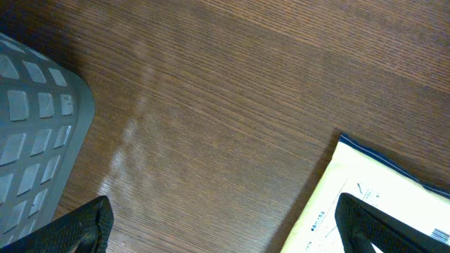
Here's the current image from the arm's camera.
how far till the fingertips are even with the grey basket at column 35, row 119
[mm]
80 mm
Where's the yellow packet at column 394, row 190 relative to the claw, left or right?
Right
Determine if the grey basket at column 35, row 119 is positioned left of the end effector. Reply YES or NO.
YES
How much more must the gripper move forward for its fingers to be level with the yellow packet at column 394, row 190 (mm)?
82 mm
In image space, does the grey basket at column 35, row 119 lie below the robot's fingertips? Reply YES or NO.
NO
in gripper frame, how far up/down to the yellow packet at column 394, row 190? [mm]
Down by 64 mm
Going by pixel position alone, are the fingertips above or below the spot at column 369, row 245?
Above
